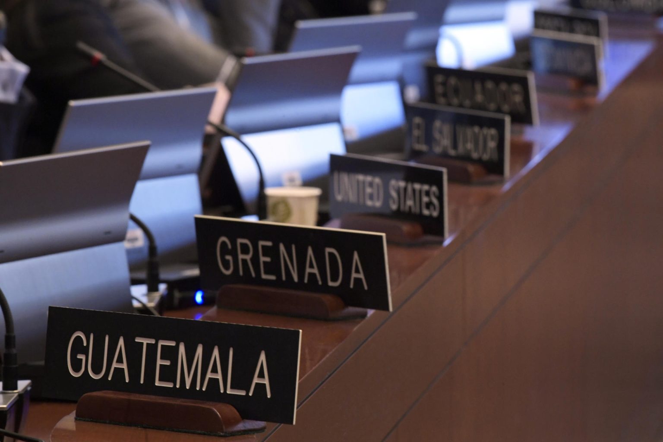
Q: wondering how long the wooden nameplate stand at (164, 413) is
A) 20 cm B) 6 cm C) 3 cm D) 10 cm
A: A
Q: is the paper coffee cup over 9 cm wide
A) Yes B) No
A: B
Q: Which is farther out, the wooden nameplate stand at (164, 413) or the paper coffee cup?
A) the wooden nameplate stand B) the paper coffee cup
A: B
